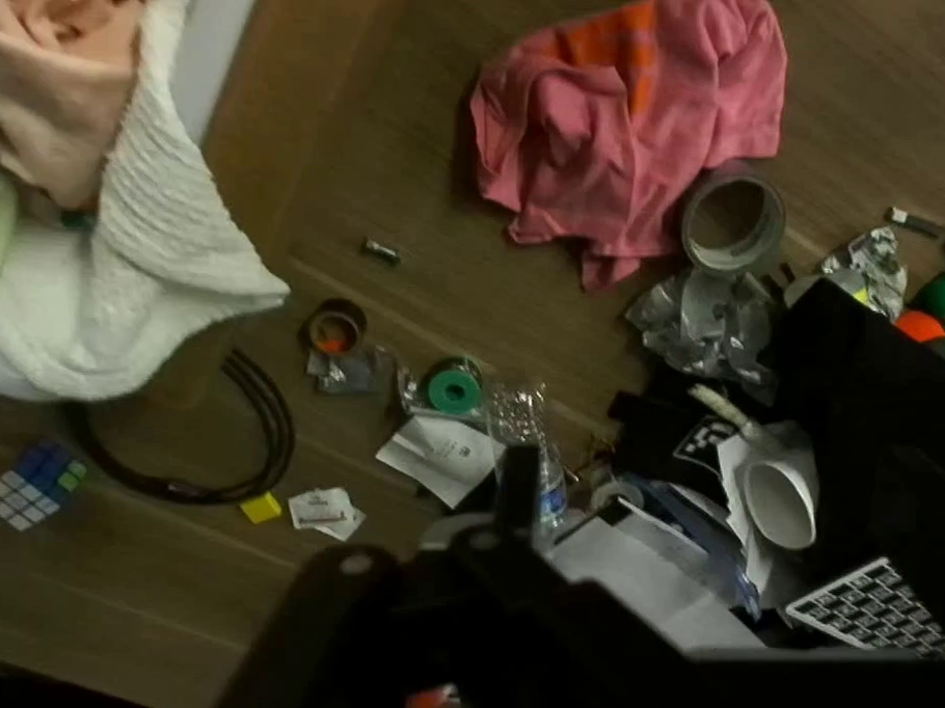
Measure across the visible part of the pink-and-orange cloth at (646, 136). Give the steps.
Physical size ≈ 25.8 cm
Edge pixels: (479, 186), (783, 96)
Size in pixels = sqrt((783 - 479)^2 + (186 - 96)^2) = 317 px
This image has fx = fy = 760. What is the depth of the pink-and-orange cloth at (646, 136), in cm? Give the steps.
Distance = focal length * physical size / size in pixels = 760 * 25.8 / 317 = 61.9 cm
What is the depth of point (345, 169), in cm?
64.1
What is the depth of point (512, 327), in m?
0.729
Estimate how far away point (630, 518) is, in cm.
83.7
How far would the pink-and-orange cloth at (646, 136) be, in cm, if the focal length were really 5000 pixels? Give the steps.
Distance = focal length * physical size / size in pixels = 5000 * 25.8 / 317 = 406.9 cm
